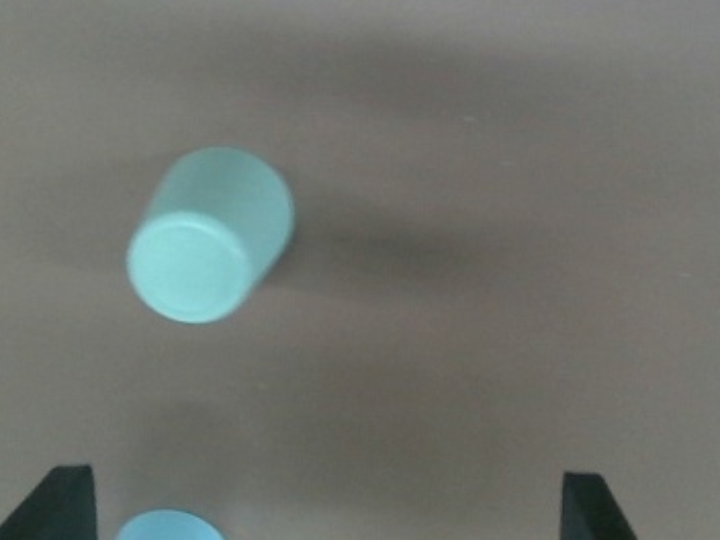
depth of the spot at (561,403)
Report lengths in centimeters. Answer in a sentence. -> Its depth is about 48 cm.
Determine the distance from the spot at (46,54) to the spot at (469,273). Report lengths in centimeters. Tell me briefly. -> Around 26 cm.
So how far away from us is the spot at (46,54) in this picture (centimeters)? Tell me briefly. -> About 41 cm from the camera.
How far is it from the spot at (561,403) over to the spot at (649,223) (centimeters)? Tell me briefly. -> Somewhere around 12 cm.
